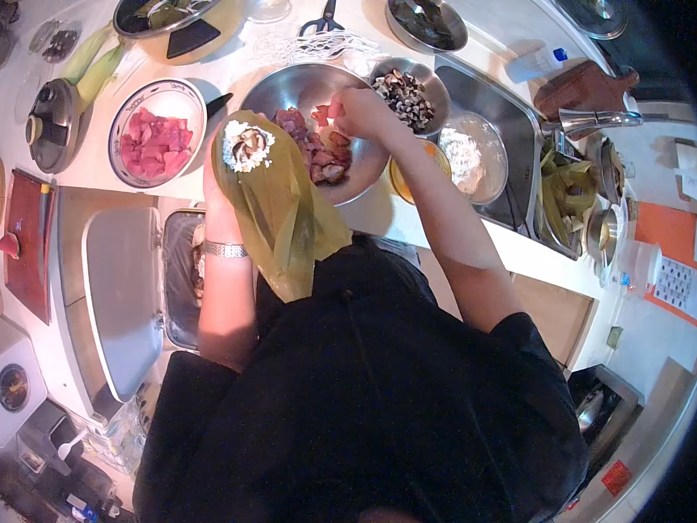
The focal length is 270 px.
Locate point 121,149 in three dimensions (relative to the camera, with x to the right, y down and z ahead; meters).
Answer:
(-0.390, -0.202, 0.311)

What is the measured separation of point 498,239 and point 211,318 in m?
0.663

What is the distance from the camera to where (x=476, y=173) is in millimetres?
771

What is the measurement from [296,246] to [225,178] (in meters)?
0.113

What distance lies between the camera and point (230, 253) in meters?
0.281

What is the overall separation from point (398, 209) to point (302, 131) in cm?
23.9

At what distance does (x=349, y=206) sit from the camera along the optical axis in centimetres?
52.8

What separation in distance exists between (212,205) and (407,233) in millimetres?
377

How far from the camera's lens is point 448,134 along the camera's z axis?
74.8 centimetres

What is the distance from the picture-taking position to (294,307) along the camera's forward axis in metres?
0.307

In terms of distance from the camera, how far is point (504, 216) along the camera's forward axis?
0.662 metres

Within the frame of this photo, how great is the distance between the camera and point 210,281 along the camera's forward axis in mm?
290

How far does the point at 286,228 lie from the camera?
23.4cm

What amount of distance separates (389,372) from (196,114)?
1.656 feet

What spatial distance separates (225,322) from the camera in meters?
0.294

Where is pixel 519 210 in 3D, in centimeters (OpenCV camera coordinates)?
(49.7, -14.2, 64.7)

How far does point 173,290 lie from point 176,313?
64 mm

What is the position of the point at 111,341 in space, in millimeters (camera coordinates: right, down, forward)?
(-574, 201, 442)
